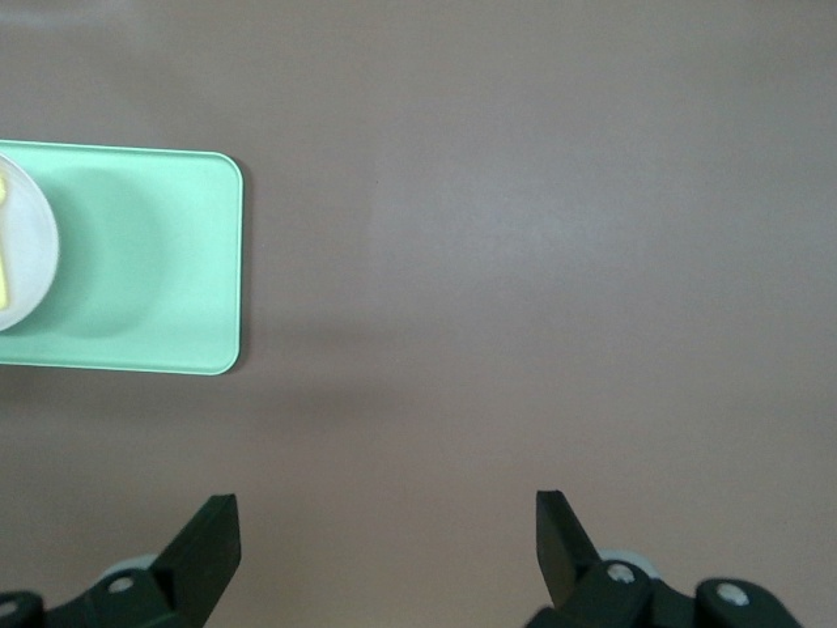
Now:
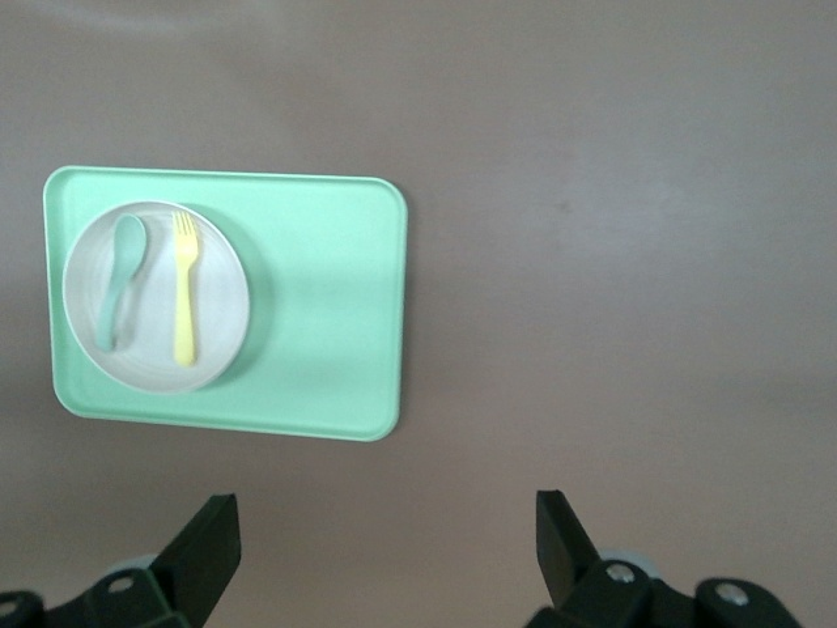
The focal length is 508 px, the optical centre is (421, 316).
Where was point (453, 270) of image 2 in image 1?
[280, 231]
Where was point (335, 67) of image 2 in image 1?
[182, 62]
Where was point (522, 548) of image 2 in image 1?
[342, 470]
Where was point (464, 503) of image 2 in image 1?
[293, 431]
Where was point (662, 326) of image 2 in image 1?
[449, 279]
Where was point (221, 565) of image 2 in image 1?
on the gripper
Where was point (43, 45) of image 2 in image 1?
out of view
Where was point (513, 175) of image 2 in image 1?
[328, 155]
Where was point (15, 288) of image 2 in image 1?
out of view
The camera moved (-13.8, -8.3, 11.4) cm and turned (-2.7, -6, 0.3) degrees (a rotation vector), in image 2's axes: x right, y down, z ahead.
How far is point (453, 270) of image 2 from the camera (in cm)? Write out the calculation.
Same point in image 1: (280, 231)
Lens distortion: small
Without the rotation = (280, 231) rotated by (2.7, 6, -0.3) degrees = (334, 209)
Shift in x = 334 - 453 = -119 px
Pixels from centre = 334 - 421 = -87 px
Depth = (focal length × move right - pixels from centre × move ahead) / shift = (508 × (-13.8) - (-87) × 11.4) / (-119) = (-7010.4 - (-991.8)) / (-119) = -6018.6 / (-119) = 50.6 cm
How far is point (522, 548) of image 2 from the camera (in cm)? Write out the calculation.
Same point in image 1: (342, 470)
Lens distortion: small
Without the rotation = (342, 470) rotated by (2.7, 6, -0.3) degrees = (397, 443)
Shift in x = 397 - 522 = -125 px
Pixels from centre = 397 - 421 = -24 px
Depth = (focal length × move right - pixels from centre × move ahead) / shift = (508 × (-13.8) - (-24) × 11.4) / (-125) = (-7010.4 - (-273.6)) / (-125) = -6736.8 / (-125) = 53.9 cm
